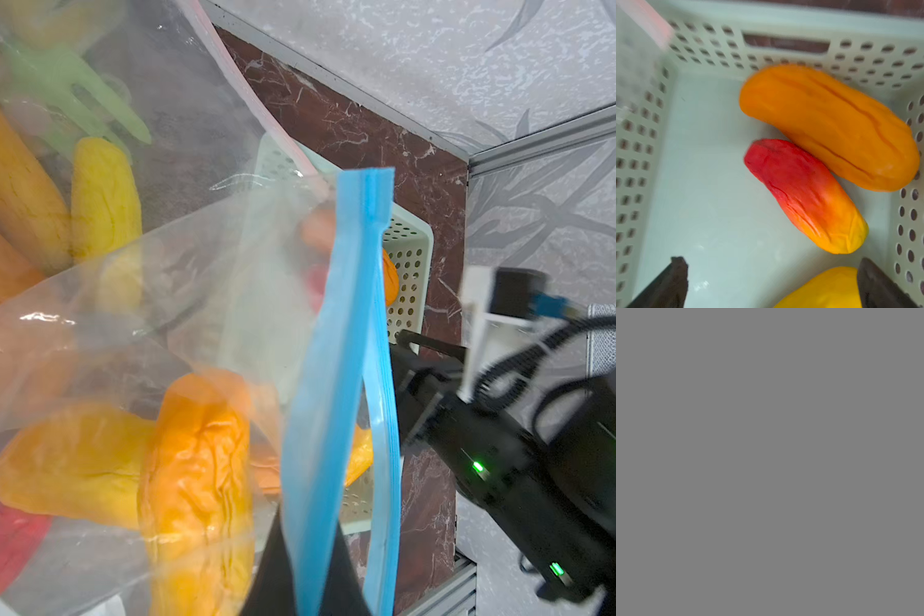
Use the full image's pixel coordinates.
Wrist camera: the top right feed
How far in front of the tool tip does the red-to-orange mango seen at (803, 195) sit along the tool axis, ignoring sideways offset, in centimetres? 6.8 centimetres
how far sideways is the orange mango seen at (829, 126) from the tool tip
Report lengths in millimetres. right by 44 millimetres
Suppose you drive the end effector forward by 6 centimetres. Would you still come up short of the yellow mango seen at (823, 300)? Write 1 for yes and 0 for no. 0
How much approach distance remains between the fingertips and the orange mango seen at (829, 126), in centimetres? 8.4 centimetres
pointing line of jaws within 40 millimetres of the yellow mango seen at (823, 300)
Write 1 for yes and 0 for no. 0
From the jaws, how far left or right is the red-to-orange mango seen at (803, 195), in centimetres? right by 2.5 centimetres
